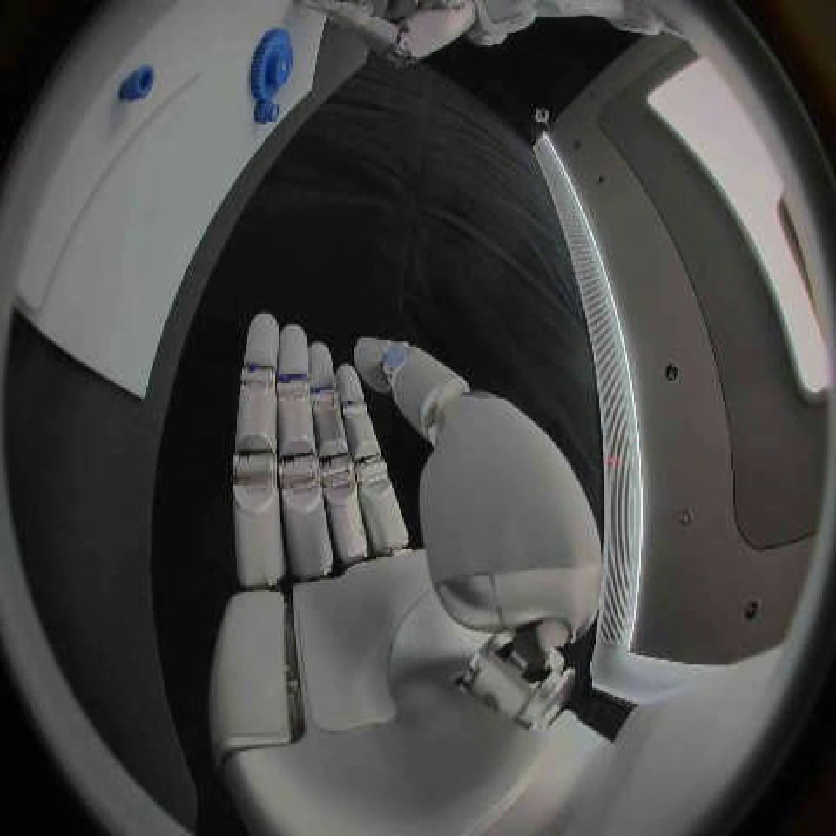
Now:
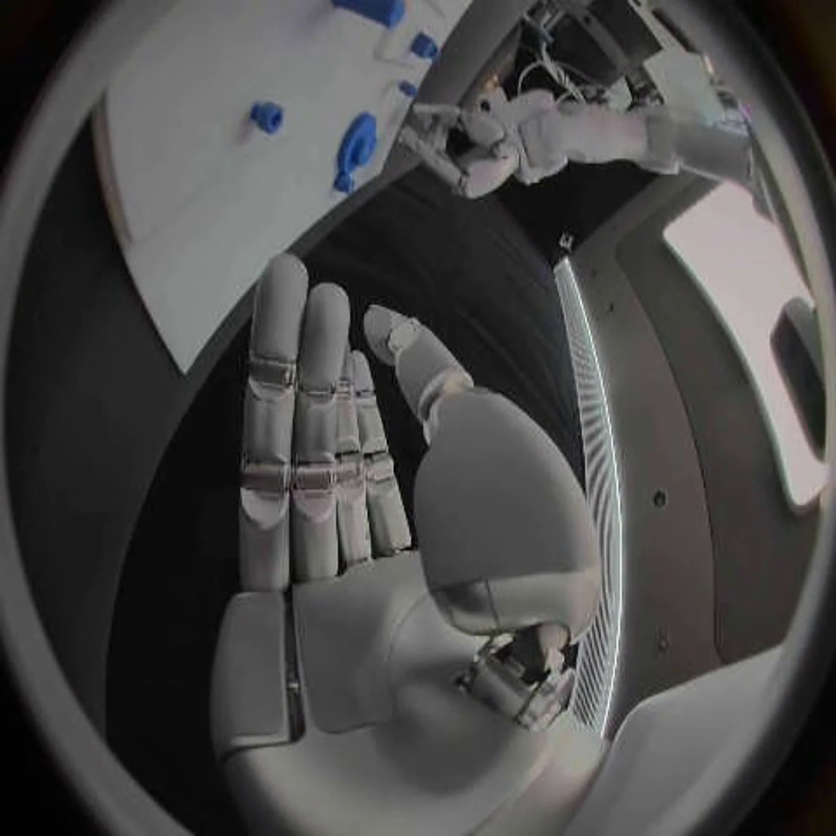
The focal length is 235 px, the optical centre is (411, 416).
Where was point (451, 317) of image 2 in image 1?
[430, 220]
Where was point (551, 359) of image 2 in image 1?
[543, 241]
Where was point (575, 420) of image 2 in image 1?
[576, 298]
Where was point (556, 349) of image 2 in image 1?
[547, 229]
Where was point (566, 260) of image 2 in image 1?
[545, 135]
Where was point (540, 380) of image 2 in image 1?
[535, 265]
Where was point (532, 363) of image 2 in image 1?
[523, 248]
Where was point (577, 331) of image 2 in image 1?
[567, 208]
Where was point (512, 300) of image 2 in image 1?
[493, 187]
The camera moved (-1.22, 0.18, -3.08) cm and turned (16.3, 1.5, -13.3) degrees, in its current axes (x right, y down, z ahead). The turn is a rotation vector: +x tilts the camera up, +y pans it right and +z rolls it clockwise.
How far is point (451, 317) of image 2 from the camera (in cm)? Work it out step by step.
Same point in image 1: (430, 220)
Lens distortion: too large to triangulate
Depth ≈ 99.2 cm
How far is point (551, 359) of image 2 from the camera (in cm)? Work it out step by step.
Same point in image 1: (543, 241)
Lens distortion: too large to triangulate
Depth ≈ 148.5 cm
